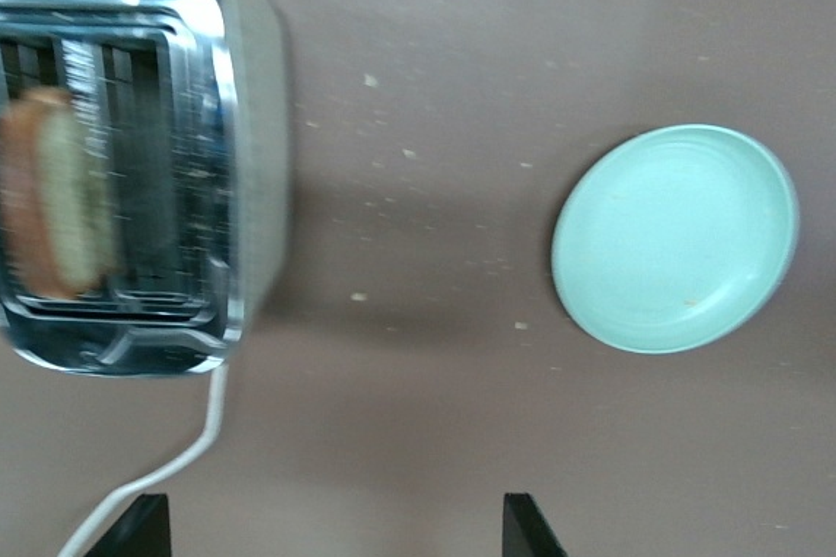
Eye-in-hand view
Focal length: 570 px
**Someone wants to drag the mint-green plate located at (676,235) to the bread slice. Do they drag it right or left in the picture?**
Left.

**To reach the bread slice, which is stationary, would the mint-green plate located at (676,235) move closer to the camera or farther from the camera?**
Closer.

